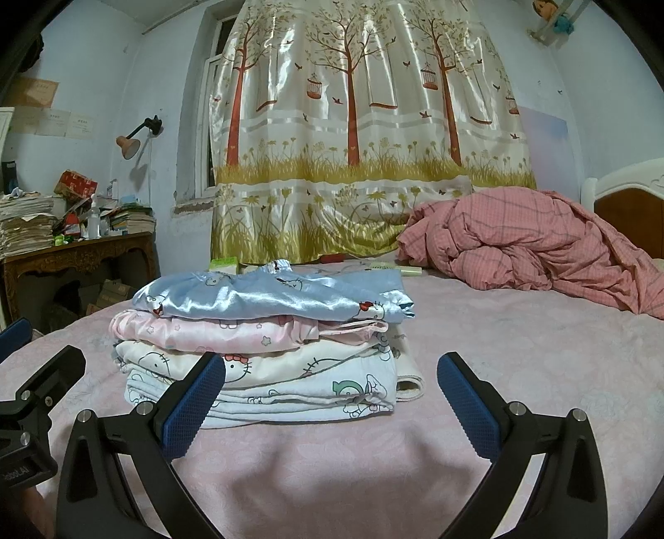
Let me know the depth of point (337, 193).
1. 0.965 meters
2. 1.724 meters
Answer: 1. 0.965 meters
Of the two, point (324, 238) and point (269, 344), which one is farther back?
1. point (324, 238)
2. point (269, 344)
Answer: 1. point (324, 238)
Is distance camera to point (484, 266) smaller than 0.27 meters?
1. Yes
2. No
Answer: 2. No
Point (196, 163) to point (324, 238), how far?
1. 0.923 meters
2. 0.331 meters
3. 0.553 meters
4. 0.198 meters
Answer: 1. 0.923 meters
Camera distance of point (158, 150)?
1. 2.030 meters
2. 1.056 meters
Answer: 2. 1.056 meters
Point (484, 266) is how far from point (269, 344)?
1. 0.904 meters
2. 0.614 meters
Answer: 2. 0.614 meters
